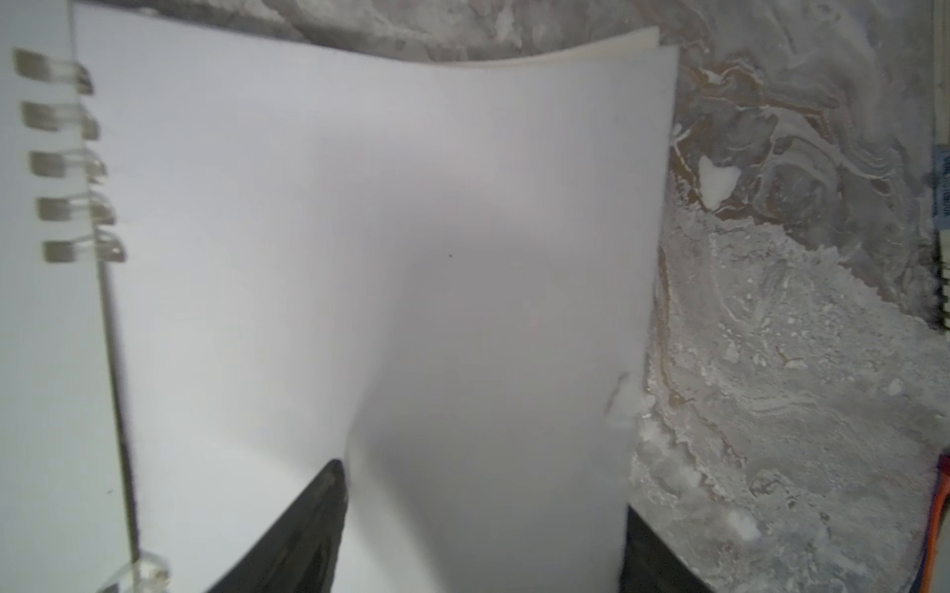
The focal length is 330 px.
lateral gap to the coil near [67, 165]: 0.100 m to the left
gripper-frame up/down to the coil near [67, 165]: 0.077 m up
camera range to the coil near [67, 165]: 0.083 m
